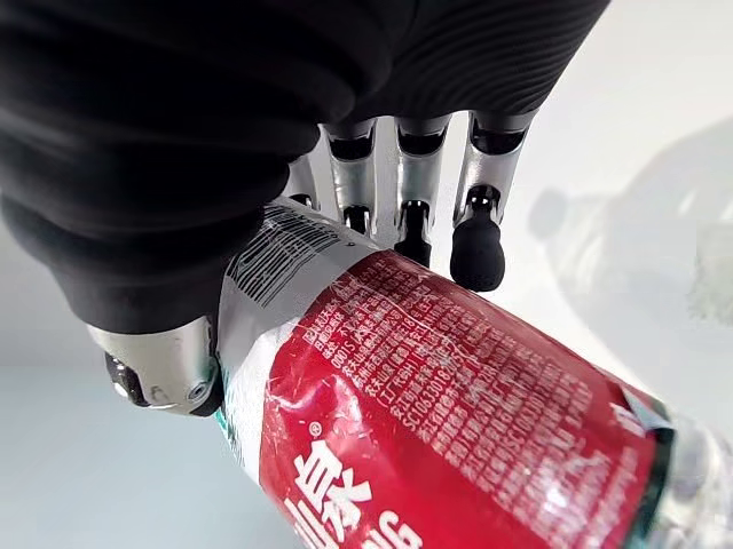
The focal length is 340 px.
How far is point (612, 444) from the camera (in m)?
0.058
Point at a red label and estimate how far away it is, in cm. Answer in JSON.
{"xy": [431, 422], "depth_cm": 6.3}
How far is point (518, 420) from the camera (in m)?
0.061
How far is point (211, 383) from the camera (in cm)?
8.5
